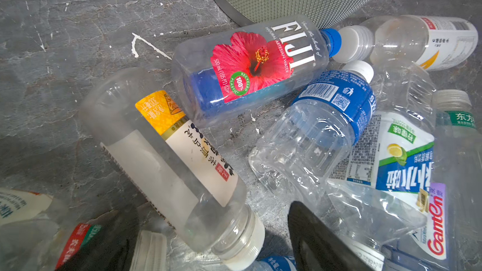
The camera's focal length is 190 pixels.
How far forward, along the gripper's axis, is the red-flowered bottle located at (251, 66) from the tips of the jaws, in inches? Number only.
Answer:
2.9
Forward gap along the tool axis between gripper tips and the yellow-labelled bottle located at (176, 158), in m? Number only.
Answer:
0.031
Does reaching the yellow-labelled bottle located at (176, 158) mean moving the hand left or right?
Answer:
left
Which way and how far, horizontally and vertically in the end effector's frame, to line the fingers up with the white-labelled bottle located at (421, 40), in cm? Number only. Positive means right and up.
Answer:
(23.8, 5.9)
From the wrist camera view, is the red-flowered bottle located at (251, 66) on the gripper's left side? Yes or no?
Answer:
no
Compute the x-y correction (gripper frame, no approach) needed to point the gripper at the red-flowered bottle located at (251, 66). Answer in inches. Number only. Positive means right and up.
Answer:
(1.1, 2.1)
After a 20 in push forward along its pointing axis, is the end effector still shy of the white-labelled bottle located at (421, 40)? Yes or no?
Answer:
no
